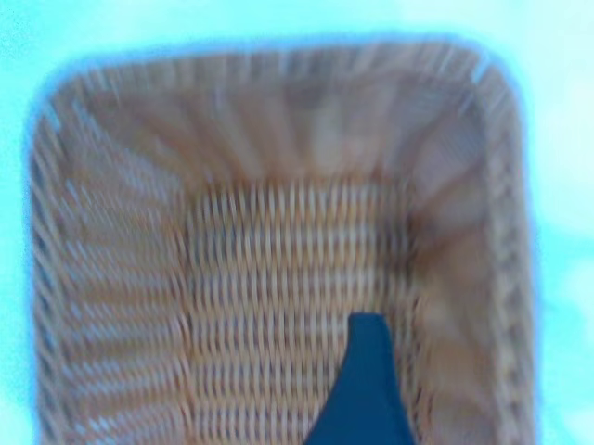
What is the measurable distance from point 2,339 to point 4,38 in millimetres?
206

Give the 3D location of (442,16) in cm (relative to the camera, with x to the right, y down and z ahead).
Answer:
(8.8, -13.6, 36.4)

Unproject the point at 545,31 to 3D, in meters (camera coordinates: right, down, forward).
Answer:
(0.149, -0.122, 0.353)

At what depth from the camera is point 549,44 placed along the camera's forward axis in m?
0.353

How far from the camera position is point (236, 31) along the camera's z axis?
1.240 ft

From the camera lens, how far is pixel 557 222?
0.352 m

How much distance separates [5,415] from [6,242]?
4.62 inches

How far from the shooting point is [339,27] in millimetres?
371

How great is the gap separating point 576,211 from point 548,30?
4.46 inches

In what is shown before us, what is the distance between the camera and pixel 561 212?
35.2 centimetres

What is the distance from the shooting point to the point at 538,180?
1.161 feet

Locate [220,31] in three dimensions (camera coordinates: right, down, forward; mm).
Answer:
(-55, -132, 379)

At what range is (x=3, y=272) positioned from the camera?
1.275 feet

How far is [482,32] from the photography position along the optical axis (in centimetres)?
36.0

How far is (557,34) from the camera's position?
35.2cm
